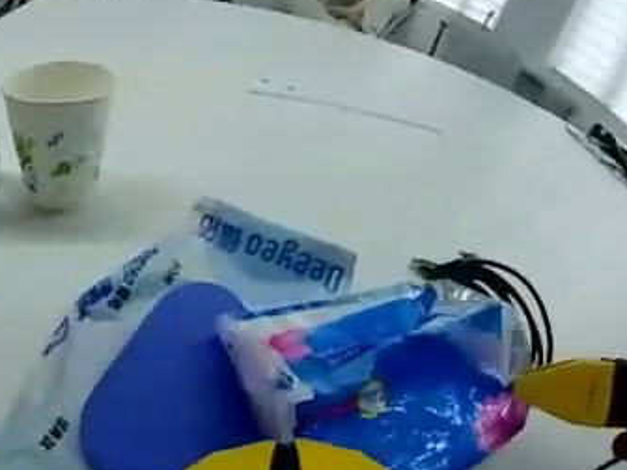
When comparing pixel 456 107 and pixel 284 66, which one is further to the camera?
pixel 456 107

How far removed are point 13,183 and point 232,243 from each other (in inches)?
6.79

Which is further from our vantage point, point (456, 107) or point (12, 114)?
point (456, 107)

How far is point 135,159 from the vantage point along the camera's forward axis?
281 millimetres

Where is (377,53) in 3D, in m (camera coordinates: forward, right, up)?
(0.841, 0.153, 0.422)

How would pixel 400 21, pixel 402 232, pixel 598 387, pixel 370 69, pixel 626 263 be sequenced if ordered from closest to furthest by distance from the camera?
pixel 598 387 < pixel 402 232 < pixel 626 263 < pixel 370 69 < pixel 400 21

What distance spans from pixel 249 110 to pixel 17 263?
0.918 feet

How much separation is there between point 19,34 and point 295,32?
53.4 centimetres

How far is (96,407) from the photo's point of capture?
0.136 meters

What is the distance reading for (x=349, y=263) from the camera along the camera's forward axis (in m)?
0.223

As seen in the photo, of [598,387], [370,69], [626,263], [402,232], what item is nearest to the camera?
[598,387]

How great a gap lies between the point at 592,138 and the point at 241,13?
1.535 meters

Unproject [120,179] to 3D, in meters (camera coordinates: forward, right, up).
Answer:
(0.259, -0.138, 0.042)

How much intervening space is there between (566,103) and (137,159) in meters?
2.721

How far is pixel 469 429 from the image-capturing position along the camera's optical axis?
146 mm

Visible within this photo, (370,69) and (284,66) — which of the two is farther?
(370,69)

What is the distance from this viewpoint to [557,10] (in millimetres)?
2234

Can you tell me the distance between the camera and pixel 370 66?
28.10 inches

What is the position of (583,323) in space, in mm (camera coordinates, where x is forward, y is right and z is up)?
(320, 271, -81)

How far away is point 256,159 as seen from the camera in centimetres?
32.9

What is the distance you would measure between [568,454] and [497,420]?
0.404 feet

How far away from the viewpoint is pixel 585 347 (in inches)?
11.53

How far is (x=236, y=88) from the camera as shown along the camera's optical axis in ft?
1.428
